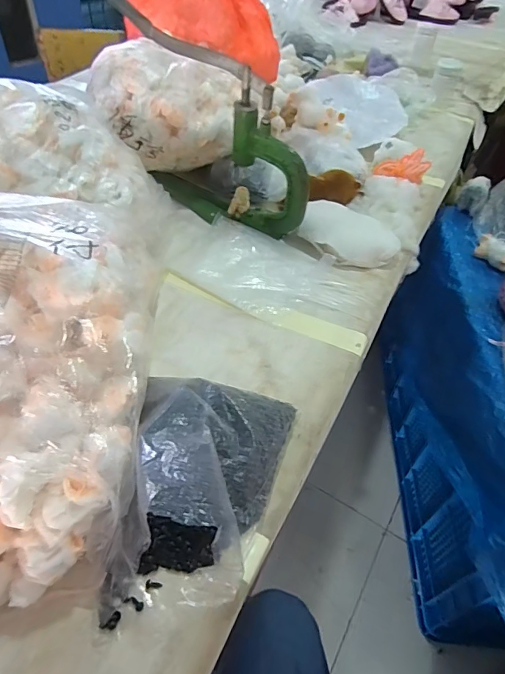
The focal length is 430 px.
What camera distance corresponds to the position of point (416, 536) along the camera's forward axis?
105.8 cm

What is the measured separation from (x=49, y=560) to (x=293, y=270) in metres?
0.506

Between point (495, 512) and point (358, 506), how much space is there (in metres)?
0.465

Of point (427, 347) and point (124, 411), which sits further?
point (427, 347)

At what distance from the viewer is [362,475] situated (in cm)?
119.8

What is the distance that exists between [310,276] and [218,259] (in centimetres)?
15.6

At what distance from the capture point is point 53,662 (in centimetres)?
33.9

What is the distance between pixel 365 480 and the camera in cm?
119.1

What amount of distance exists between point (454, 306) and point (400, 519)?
0.577 meters

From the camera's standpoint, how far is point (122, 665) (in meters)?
0.340

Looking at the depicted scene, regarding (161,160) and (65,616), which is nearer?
(65,616)

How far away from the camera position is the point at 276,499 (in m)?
0.439

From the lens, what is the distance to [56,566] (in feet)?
1.116

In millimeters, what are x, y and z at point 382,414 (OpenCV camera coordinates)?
(403, 242, 1320)

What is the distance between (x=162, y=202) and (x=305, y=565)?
0.902m

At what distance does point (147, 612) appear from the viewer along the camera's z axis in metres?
0.364

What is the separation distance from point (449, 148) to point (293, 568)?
1.088 meters

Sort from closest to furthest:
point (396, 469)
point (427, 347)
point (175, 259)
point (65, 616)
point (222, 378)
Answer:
point (65, 616), point (222, 378), point (175, 259), point (427, 347), point (396, 469)

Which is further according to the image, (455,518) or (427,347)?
(427,347)

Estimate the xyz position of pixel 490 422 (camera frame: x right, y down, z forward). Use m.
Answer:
(0.438, 0.158, 0.781)

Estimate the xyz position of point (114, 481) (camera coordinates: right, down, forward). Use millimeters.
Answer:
(-117, 123, 363)

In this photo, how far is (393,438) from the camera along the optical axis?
49.82 inches

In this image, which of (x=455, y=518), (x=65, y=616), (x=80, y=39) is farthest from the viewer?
(x=80, y=39)
